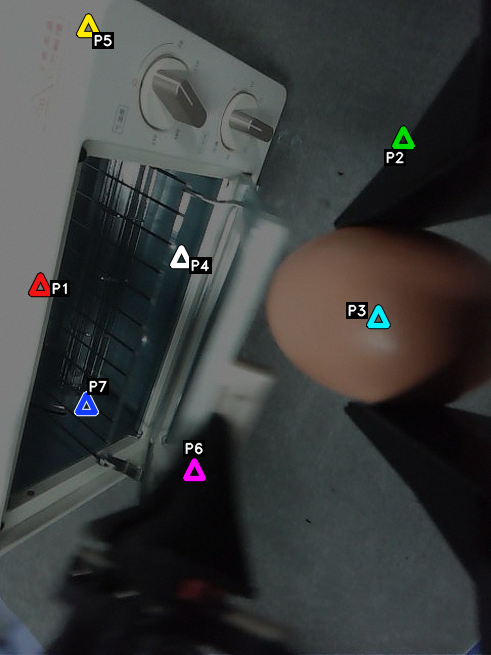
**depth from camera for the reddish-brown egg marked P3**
Around 9.7 centimetres.

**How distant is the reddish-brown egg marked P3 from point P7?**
About 43.0 centimetres, straight-line.

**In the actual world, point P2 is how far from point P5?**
That's roughly 22.5 centimetres.

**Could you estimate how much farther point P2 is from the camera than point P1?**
Point P2 is farther by 8.9 centimetres.

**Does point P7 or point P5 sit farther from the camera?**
Point P7 is more distant.

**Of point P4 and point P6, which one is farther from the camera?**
Probably point P4.

